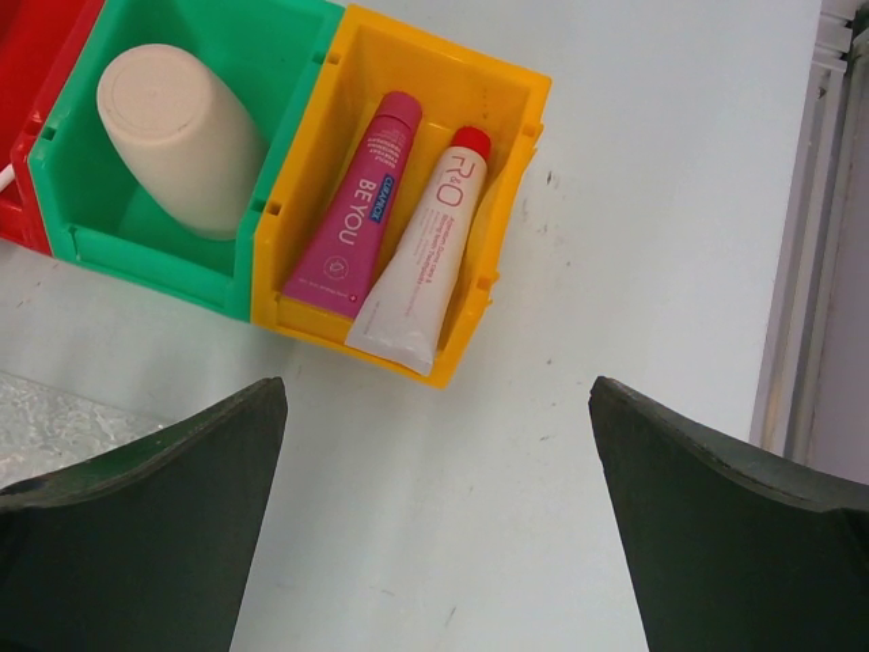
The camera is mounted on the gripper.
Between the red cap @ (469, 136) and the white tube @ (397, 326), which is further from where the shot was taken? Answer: The red cap
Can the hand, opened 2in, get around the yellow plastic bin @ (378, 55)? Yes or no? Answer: No
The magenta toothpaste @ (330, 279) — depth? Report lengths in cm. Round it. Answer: 30cm
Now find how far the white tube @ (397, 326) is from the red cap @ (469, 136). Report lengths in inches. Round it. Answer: 5in
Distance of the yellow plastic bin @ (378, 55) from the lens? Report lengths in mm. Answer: 303mm
